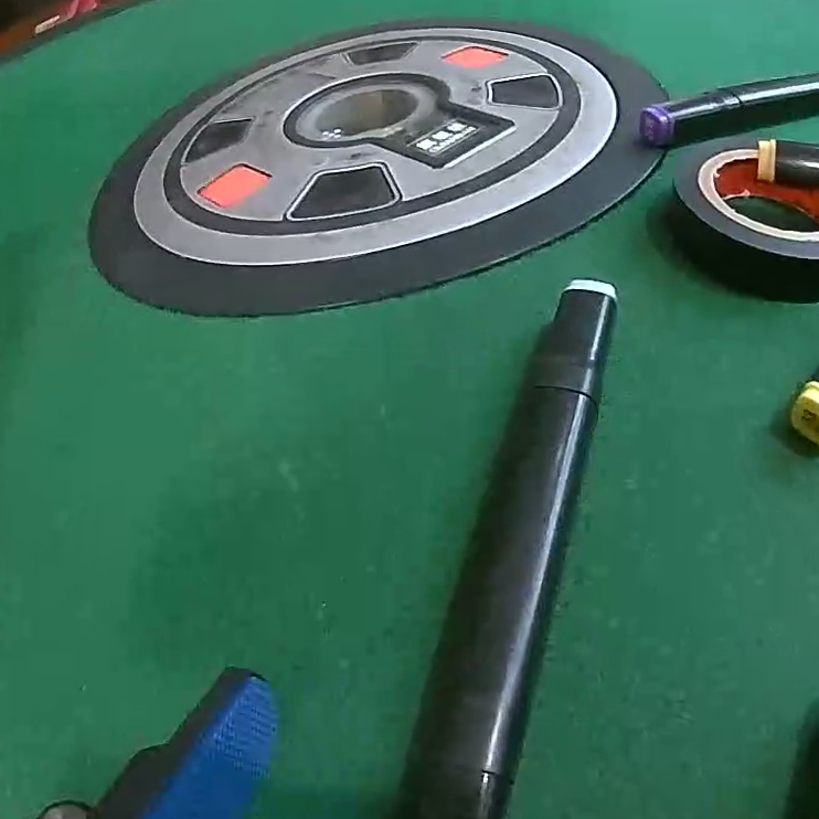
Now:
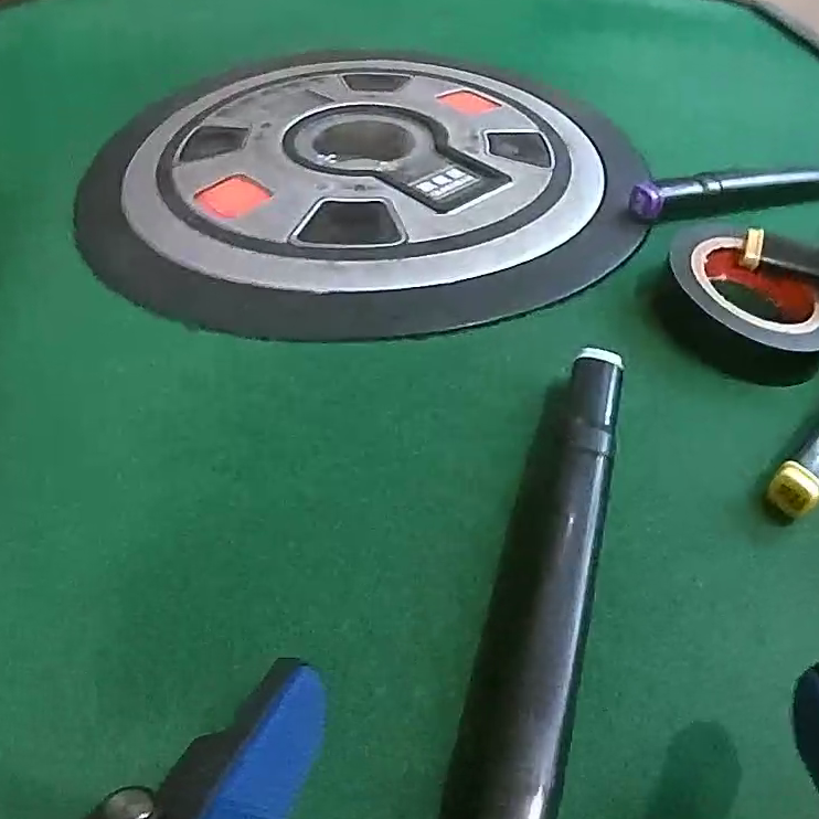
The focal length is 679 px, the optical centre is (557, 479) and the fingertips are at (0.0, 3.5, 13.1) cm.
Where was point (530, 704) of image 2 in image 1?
[477, 684]
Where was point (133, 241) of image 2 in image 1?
[141, 243]
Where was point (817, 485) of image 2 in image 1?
out of view
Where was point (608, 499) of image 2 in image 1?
[591, 442]
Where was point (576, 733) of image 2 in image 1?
[539, 711]
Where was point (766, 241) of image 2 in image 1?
[780, 149]
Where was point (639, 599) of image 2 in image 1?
[642, 550]
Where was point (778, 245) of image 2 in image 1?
[795, 152]
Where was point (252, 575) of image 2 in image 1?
[243, 556]
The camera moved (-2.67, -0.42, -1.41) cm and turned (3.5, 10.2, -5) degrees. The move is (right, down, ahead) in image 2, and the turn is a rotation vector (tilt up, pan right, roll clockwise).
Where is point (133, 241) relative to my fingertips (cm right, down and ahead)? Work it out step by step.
Same point in image 1: (141, 243)
Lens distortion: large, but it mostly cancels out here
Without the rotation = (141, 243) rotated by (-3.5, -10.2, 5) degrees = (-11, 215)
Disparity in x = -11 - 133 = -144 px
Pixels from centre = -11 - 557 = -568 px
Depth = (focal length * move right - pixels from centre * move ahead) / disparity = (679 * (-2.67) - (-568) * (-1.41)) / (-144) = (-1812.93 - 800.88) / (-144) = -2613.81 / (-144) = 18.2 cm
Right of the camera ≈ -14.0 cm
Down from the camera ≈ -7.8 cm
Offset = (right, down, depth) - fingertips = (-14.0, -7.8, 18.2) - (0.0, 3.5, 13.1) = (-14.0, -11.3, 5.1) cm
Would closing now pinch that exact spot? no
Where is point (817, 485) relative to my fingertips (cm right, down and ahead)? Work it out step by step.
Same point in image 1: out of view, so can't triangulate
Depth by eye ≈ 16.2 cm
Right of the camera ≈ 6.5 cm
Down from the camera ≈ 0.1 cm
Offset = (right, down, depth) - fingertips = (6.5, 0.1, 16.2) - (0.0, 3.5, 13.1) = (6.5, -3.4, 3.1) cm
Would closing now pinch that exact spot? no
